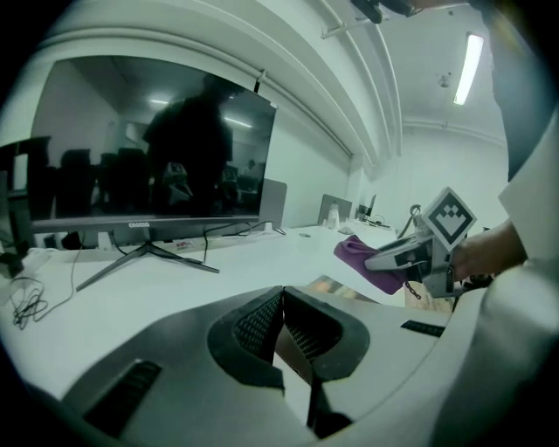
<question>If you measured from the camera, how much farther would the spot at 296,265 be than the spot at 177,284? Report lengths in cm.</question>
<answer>16.4</answer>
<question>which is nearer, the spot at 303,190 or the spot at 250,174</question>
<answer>spot at 250,174</answer>
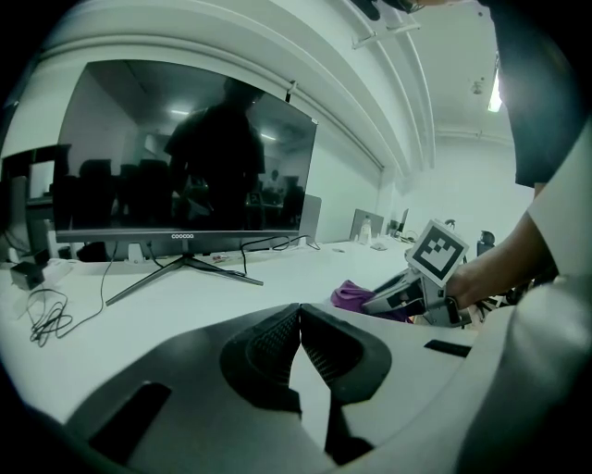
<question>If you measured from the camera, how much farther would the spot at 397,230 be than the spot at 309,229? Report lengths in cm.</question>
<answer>115.4</answer>
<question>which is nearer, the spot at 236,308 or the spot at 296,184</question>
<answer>spot at 236,308</answer>
